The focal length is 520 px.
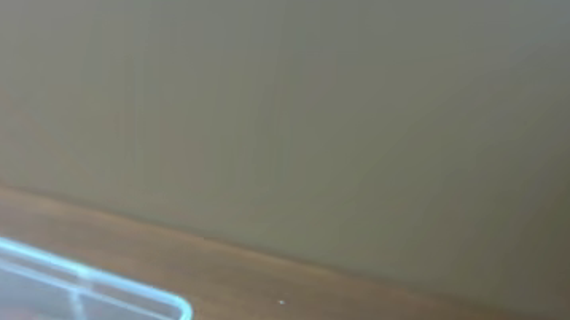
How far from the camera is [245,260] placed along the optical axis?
2.047 ft

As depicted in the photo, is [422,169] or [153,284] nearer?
[153,284]

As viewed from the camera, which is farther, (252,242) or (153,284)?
(252,242)

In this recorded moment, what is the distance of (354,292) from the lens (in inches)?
23.59

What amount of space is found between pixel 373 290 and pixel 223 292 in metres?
0.183

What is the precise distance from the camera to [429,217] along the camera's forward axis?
0.609 meters

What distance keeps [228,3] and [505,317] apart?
491mm

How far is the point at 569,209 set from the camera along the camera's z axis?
0.579m

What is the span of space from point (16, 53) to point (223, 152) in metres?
0.284

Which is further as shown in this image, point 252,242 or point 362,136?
point 252,242

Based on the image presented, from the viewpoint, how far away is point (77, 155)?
0.666 m

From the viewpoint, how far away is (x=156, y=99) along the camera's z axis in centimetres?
62.9

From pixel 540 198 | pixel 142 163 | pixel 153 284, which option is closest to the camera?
pixel 153 284

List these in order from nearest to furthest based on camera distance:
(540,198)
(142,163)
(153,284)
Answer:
(153,284) < (540,198) < (142,163)

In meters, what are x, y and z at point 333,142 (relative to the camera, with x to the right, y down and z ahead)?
(0.057, -0.020, 0.605)

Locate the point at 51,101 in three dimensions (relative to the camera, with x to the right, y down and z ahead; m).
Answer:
(-0.291, -0.073, 0.653)

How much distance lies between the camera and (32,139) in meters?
0.671

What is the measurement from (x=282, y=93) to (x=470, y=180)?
240mm

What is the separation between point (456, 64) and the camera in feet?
1.837

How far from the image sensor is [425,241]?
24.29 inches

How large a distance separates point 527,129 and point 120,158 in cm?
48.7

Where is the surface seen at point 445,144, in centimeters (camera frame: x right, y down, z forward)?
(18.3, -1.8, 58.4)

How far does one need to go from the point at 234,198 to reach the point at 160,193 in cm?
9.8
